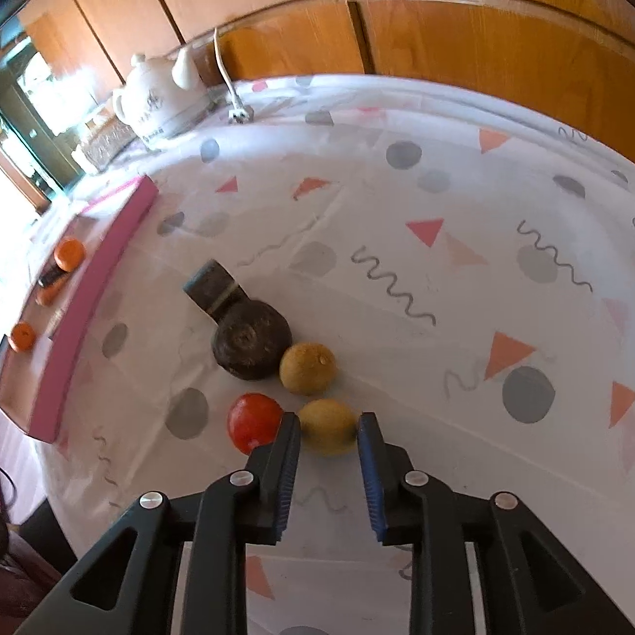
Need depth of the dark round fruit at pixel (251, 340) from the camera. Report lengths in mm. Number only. 147
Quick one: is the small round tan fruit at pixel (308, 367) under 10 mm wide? No
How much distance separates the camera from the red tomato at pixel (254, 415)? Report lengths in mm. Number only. 131
